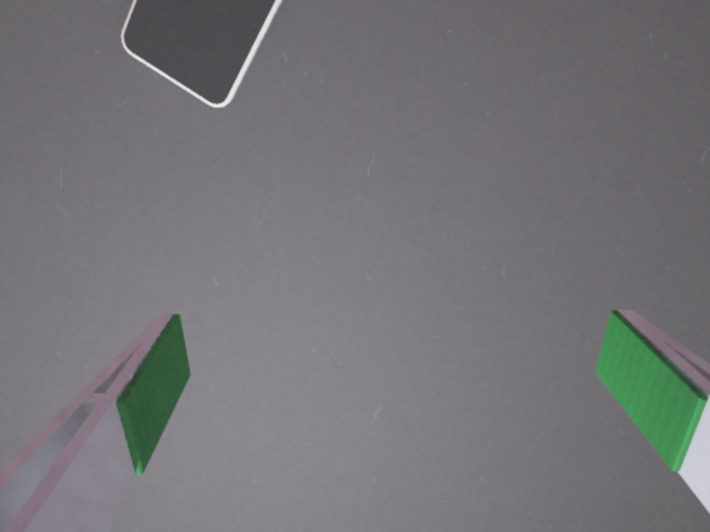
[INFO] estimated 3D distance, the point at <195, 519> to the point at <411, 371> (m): 0.292
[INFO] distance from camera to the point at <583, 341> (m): 0.382
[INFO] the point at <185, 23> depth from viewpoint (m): 0.281
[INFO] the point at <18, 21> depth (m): 0.290
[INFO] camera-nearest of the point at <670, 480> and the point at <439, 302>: point at <439, 302>
